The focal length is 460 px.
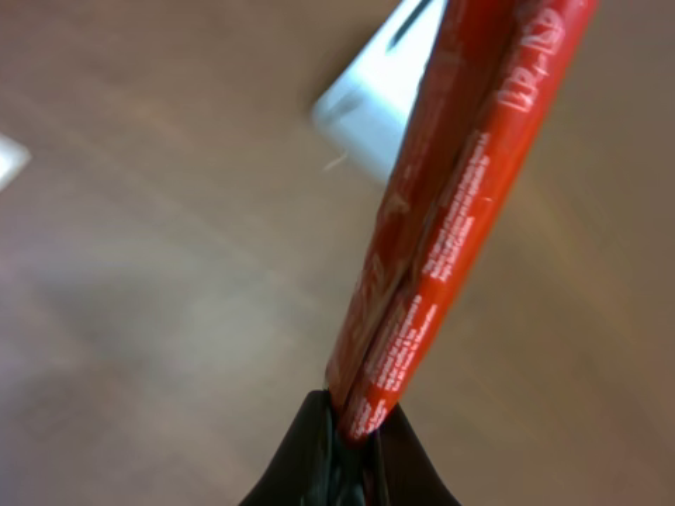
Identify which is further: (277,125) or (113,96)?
(277,125)

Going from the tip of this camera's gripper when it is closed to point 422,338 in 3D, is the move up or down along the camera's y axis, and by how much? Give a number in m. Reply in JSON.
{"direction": "up", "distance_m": 0.021}

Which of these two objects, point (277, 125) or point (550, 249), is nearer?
point (277, 125)

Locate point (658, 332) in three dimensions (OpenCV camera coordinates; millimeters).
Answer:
(358, 88, 487)

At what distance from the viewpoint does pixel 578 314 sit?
43.2cm

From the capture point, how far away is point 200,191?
285mm

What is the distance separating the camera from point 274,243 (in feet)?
0.990

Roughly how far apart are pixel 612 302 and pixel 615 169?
0.455ft

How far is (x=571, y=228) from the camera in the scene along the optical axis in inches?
17.60

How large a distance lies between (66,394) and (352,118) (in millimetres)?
241

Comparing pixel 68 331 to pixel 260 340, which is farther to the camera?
pixel 260 340

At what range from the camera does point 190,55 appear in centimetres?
29.8

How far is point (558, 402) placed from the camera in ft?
1.307

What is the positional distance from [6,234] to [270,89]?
180mm

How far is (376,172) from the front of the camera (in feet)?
1.146

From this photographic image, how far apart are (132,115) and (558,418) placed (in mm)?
410

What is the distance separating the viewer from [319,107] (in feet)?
1.102

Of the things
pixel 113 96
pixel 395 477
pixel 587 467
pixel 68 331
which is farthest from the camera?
pixel 587 467

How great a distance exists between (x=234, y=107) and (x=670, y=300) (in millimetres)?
515

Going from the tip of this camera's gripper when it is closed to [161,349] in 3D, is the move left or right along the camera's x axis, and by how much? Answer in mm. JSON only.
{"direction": "left", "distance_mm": 103}

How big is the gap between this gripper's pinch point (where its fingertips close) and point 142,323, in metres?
0.198

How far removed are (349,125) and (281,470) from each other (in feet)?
0.976

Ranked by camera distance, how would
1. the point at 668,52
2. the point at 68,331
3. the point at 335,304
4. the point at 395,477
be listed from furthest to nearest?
the point at 668,52 > the point at 335,304 > the point at 68,331 > the point at 395,477

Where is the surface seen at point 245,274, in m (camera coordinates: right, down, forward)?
(-0.057, 0.014, 0.289)

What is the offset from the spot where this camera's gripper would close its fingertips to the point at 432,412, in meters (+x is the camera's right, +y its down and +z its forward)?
(0.066, 0.084, 0.241)

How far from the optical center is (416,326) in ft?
0.238

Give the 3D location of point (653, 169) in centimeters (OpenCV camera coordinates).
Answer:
(34.8, -9.2, 48.2)
